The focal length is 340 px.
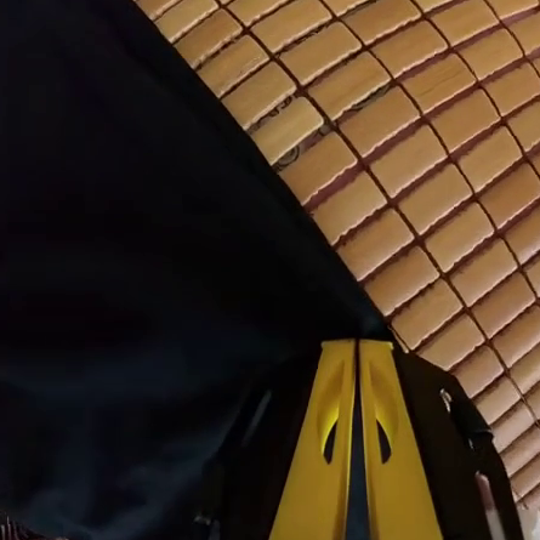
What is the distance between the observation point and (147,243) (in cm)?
16.5

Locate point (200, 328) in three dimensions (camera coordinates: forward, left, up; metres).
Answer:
(0.166, 0.034, -0.027)

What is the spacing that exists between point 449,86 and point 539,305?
0.13 meters

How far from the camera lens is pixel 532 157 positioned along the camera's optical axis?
141 mm

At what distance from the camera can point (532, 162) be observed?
142 millimetres

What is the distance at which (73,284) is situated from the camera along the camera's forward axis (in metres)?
0.17

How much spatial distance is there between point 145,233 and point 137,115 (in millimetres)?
58

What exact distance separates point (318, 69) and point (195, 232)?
0.10 metres

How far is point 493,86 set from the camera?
0.464ft

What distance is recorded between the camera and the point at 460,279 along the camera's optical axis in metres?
0.15

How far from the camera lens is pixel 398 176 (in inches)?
6.05

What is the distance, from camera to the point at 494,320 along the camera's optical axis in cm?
15.1

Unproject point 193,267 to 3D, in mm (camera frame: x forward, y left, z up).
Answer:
(164, 36, 2)

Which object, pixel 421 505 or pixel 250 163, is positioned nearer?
pixel 421 505

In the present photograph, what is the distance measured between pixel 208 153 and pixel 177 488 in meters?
0.18

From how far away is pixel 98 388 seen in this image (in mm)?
170

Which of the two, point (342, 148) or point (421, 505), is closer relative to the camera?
point (421, 505)

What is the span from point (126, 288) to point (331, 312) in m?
0.10

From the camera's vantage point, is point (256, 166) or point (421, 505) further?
point (256, 166)

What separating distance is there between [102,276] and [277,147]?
0.10 meters

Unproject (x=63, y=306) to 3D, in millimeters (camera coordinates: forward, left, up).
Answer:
(169, 110, -14)
